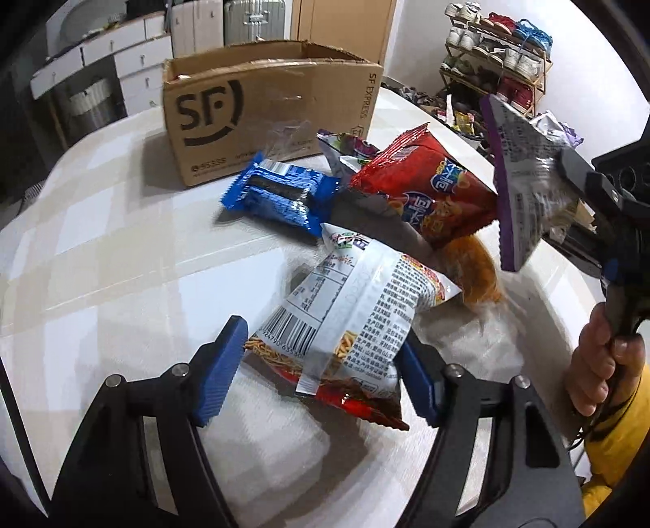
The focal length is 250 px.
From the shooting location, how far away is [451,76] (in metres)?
1.250

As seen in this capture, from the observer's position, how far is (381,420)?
9.1 cm

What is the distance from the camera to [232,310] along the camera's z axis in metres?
0.153

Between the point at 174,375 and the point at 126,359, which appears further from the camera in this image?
the point at 126,359

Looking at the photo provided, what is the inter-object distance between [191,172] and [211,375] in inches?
7.36

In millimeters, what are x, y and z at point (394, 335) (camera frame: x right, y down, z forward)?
(30, 31, 92)

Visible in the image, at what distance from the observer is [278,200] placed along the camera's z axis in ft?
0.594

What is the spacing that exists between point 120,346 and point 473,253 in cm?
26.7

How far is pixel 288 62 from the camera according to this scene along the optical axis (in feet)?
0.514

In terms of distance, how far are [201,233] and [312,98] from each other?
0.152 meters

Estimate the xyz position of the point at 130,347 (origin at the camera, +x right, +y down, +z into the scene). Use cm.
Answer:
(-12.7, 6.1, 12.6)

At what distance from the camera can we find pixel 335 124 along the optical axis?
0.228 metres

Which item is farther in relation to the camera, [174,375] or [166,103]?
[166,103]

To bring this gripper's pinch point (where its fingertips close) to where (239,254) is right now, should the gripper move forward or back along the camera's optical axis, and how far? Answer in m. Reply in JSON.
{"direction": "forward", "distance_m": 0.047}

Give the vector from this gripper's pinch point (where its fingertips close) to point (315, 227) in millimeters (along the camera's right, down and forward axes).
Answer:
(-2, -56, 57)

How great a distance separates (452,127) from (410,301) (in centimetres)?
112.8

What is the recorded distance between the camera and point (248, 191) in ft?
0.607

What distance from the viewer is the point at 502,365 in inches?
5.61

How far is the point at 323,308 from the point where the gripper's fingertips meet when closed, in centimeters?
3.4

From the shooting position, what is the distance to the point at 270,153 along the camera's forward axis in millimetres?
224

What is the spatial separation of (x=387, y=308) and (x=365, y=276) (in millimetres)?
16

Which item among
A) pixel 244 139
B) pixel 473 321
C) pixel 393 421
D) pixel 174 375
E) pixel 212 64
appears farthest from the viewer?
pixel 212 64

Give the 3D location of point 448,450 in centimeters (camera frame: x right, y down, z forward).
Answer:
(3.2, 4.7, 4.1)

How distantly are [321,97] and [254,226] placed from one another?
0.132 meters

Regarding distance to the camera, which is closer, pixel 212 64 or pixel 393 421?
pixel 393 421

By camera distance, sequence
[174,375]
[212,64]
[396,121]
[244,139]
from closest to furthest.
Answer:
1. [174,375]
2. [244,139]
3. [212,64]
4. [396,121]

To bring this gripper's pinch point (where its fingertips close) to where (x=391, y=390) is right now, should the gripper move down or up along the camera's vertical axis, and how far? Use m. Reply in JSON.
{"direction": "down", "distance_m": 0.021}
